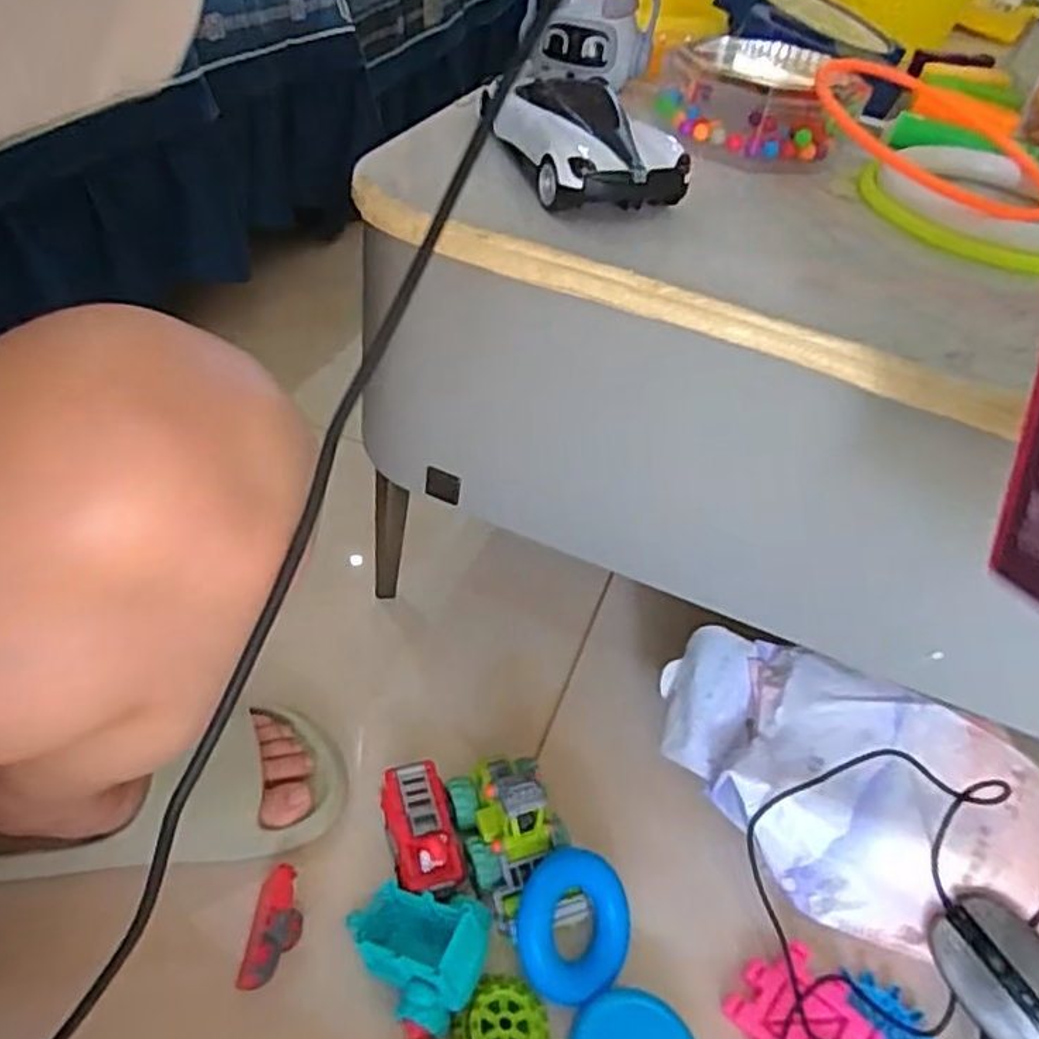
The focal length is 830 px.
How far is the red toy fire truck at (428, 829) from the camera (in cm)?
56.7
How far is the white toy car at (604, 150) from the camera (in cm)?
51.1
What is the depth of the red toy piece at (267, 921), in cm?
51.8
